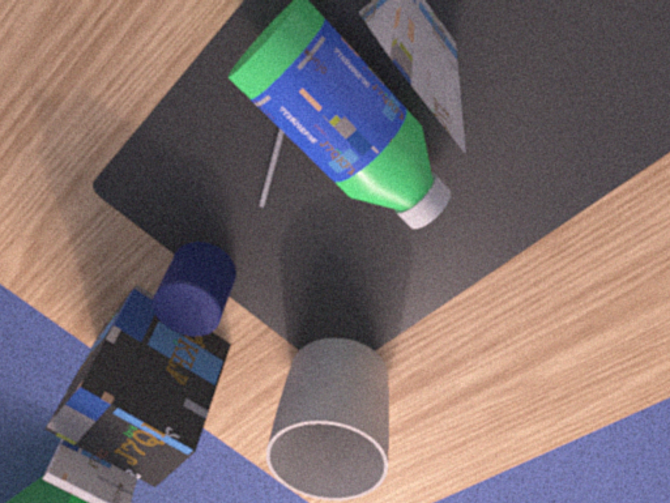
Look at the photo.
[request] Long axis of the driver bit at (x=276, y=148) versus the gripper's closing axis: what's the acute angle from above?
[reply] 75 deg
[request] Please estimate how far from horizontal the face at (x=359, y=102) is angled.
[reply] 45 deg
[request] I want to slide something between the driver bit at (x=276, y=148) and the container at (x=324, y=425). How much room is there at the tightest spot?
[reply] 114 millimeters
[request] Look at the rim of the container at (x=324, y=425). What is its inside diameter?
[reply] 77 millimeters
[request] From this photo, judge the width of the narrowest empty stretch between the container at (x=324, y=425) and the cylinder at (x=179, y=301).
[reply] 68 millimeters
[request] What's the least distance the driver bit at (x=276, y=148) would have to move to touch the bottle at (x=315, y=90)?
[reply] 17 millimeters
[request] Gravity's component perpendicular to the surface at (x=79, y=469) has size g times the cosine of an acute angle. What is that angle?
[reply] 76 deg
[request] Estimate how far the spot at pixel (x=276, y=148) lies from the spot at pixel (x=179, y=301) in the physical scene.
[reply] 112 millimeters
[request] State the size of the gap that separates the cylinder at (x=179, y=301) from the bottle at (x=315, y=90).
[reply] 106 millimeters
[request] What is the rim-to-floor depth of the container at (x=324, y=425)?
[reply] 80 millimeters
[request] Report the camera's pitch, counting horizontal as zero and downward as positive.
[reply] 56 deg
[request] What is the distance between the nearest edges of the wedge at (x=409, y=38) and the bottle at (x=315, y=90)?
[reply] 11 millimeters
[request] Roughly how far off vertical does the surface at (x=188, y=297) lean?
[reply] 90 deg
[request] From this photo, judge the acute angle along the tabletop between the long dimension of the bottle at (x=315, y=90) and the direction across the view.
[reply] 46 deg
